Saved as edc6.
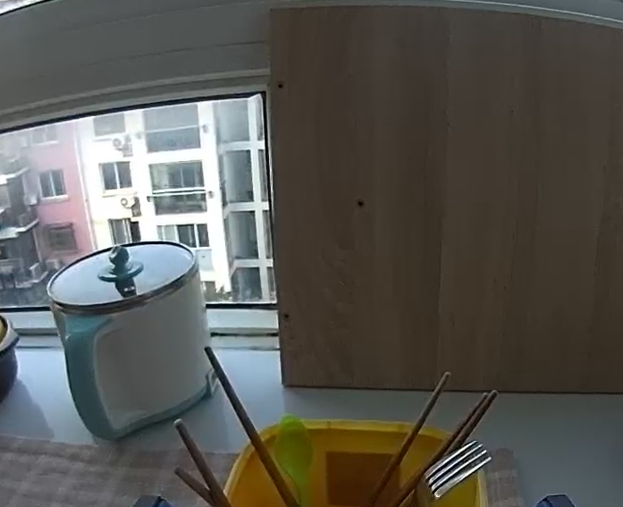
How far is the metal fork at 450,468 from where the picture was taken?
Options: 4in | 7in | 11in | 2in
11in
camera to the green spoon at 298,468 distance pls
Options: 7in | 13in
13in
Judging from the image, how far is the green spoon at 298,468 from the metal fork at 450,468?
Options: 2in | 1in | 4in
4in
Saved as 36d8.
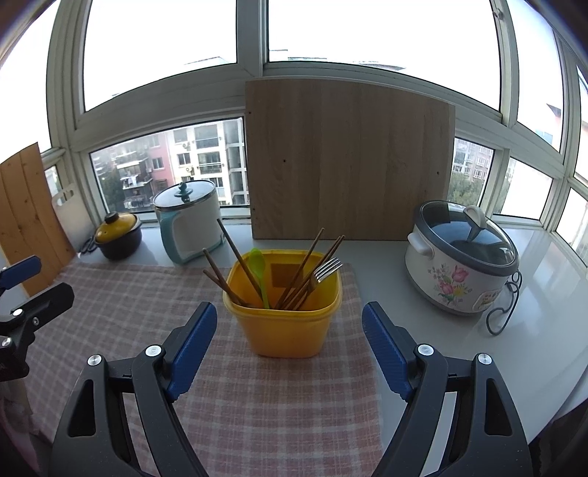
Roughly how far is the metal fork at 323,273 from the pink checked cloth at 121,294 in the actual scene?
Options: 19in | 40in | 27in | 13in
19in
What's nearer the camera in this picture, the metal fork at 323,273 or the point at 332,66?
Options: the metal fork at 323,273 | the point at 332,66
the metal fork at 323,273
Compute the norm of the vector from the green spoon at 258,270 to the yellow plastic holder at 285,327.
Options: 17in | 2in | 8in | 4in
4in
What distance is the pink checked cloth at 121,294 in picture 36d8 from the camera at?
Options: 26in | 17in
17in
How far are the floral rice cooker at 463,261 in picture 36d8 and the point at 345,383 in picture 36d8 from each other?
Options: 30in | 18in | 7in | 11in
11in
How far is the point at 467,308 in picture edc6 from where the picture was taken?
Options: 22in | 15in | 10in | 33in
22in
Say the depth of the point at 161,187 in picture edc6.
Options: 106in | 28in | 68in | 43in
28in
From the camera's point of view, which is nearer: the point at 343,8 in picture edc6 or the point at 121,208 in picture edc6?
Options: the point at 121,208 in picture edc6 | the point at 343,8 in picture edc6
the point at 343,8 in picture edc6
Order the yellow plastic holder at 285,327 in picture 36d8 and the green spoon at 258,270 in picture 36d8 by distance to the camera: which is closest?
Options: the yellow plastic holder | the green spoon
the yellow plastic holder
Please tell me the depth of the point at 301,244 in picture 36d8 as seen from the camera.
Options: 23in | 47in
23in
